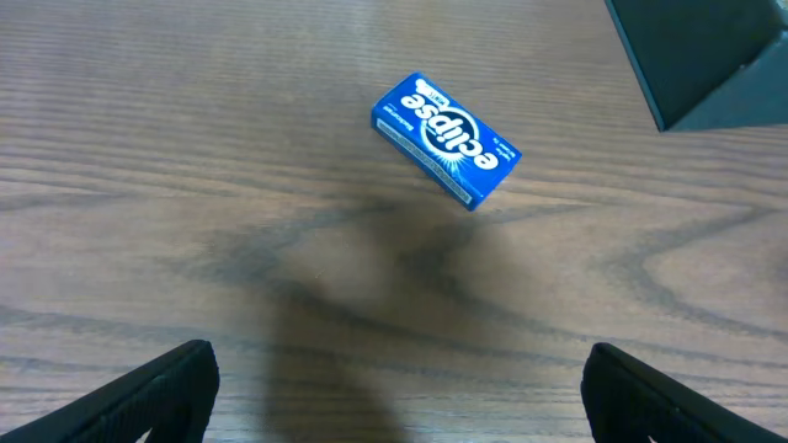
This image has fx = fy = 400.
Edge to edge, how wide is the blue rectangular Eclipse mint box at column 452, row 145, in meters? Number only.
0.039
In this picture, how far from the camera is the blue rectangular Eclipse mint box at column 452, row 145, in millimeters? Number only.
208
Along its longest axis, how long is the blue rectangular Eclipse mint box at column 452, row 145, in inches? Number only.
3.0
